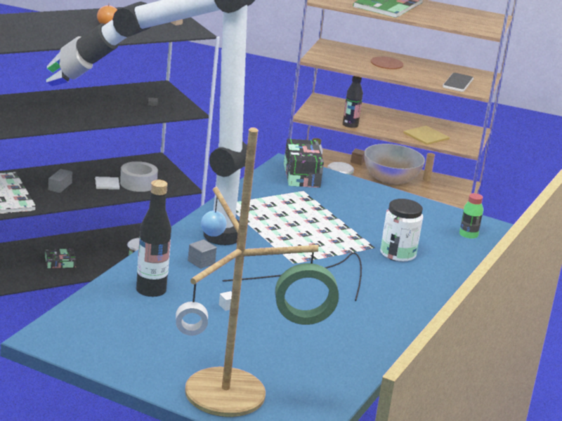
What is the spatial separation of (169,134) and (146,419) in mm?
1830

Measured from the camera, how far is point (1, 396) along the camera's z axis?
10.944 feet

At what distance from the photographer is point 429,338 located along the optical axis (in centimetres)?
212.9

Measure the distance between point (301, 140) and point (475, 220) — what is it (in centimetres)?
49.6

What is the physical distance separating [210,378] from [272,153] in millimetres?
2632

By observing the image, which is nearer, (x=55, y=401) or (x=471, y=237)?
(x=471, y=237)

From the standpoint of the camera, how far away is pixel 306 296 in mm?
2649

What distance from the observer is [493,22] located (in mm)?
4036

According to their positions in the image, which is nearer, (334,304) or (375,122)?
(334,304)

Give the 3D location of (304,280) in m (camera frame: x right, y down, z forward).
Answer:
(0.048, 0.143, 2.708)

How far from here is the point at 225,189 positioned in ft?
9.072

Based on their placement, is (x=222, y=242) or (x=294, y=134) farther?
(x=294, y=134)

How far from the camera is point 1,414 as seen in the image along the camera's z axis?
3270 millimetres

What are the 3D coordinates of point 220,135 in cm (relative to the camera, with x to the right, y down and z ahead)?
(-12.3, -15.5, 272.5)

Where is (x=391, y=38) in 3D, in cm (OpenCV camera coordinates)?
(47.2, -73.6, 566.0)

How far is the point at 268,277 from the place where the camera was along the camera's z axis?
269.9 cm

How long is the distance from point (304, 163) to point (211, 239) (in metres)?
0.390

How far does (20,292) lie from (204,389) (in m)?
1.632

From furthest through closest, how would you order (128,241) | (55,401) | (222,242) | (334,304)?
1. (128,241)
2. (55,401)
3. (222,242)
4. (334,304)

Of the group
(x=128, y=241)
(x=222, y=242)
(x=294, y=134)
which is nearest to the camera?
(x=222, y=242)

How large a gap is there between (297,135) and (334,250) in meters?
2.278

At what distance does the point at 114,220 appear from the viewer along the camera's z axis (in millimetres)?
4274

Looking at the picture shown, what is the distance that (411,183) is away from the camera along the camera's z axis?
169.12 inches
